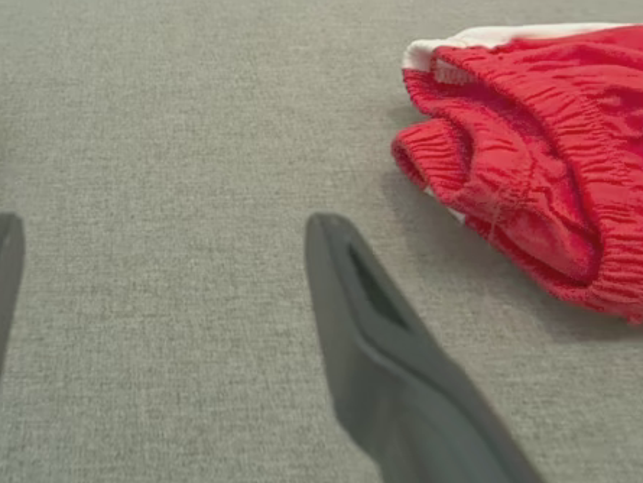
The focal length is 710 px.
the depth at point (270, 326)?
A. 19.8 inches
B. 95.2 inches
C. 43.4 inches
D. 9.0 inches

D.

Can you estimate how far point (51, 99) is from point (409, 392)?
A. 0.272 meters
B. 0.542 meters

A.

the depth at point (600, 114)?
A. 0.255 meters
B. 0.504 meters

A.

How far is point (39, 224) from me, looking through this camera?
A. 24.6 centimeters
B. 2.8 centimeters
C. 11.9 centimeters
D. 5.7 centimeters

A.

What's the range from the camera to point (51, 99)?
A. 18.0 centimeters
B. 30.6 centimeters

B.

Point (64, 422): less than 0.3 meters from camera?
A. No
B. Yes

B.

